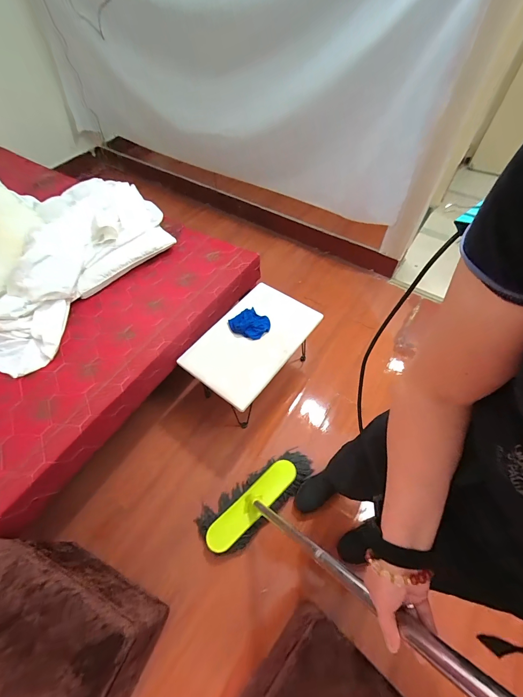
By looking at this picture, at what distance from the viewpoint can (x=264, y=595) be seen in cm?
99.8

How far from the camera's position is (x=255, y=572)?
1032 mm

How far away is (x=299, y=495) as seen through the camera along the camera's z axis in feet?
3.518

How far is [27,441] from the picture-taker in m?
0.834

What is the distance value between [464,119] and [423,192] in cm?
26.1

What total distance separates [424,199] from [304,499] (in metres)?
1.314

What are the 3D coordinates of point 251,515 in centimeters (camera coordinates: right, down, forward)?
(-3.5, 55.2, 100.0)

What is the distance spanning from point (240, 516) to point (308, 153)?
1452 millimetres

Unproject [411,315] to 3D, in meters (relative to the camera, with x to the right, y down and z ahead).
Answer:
(0.751, -0.168, 1.516)

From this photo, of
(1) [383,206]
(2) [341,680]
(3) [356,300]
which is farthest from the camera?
(3) [356,300]

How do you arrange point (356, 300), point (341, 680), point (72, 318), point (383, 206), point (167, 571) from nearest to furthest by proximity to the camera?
point (341, 680)
point (167, 571)
point (72, 318)
point (383, 206)
point (356, 300)

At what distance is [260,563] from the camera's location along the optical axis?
1049mm

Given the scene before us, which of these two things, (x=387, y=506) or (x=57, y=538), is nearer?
(x=387, y=506)

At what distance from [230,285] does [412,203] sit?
2.809 ft

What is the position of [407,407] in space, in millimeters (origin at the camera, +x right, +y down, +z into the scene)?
(173, 69, 357)

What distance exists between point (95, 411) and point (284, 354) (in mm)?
606

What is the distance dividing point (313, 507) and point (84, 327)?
3.342 ft

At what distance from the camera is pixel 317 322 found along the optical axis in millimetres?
1130

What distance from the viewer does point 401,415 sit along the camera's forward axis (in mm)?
362

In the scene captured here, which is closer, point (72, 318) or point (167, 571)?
point (167, 571)

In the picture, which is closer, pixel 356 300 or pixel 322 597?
pixel 322 597

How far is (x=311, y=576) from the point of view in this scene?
1.051 m

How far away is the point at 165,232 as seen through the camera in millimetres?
1206
